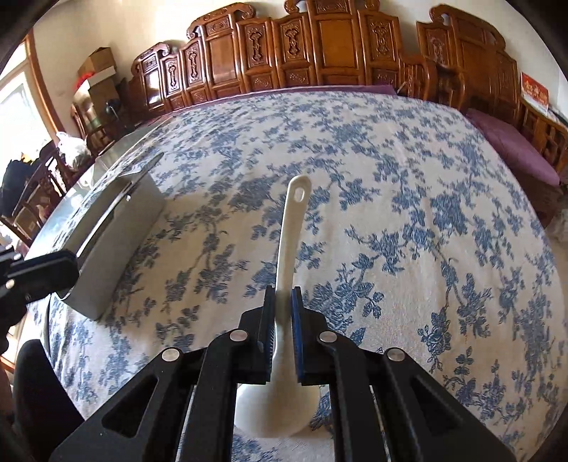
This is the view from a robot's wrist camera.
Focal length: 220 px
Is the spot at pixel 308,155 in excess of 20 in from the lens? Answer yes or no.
no

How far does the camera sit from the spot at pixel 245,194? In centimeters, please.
about 25.7 cm

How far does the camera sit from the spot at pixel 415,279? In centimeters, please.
about 15.5 cm

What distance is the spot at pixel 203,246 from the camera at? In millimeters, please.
about 217 mm

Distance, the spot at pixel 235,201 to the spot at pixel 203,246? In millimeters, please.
about 68 mm

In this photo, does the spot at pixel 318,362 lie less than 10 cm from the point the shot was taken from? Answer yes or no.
yes

